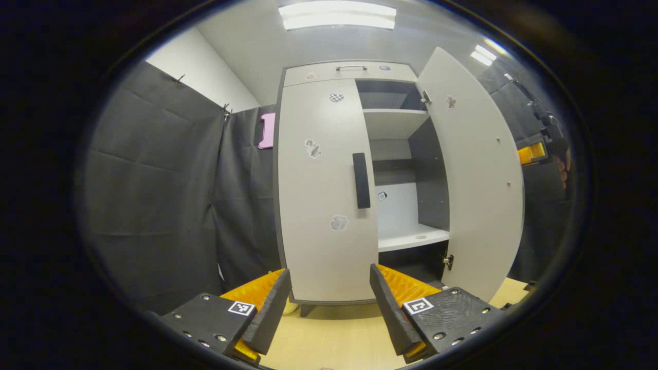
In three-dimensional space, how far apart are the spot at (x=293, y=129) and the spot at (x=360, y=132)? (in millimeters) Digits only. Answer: 201
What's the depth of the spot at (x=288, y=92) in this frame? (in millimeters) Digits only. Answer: 492
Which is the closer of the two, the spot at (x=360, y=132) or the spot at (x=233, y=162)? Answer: spot at (x=360, y=132)
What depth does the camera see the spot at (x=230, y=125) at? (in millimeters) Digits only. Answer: 1106
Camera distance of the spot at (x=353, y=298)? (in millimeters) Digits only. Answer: 380
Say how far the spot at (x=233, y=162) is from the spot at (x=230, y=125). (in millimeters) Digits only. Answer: 412
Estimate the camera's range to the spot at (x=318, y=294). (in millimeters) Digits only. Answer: 397
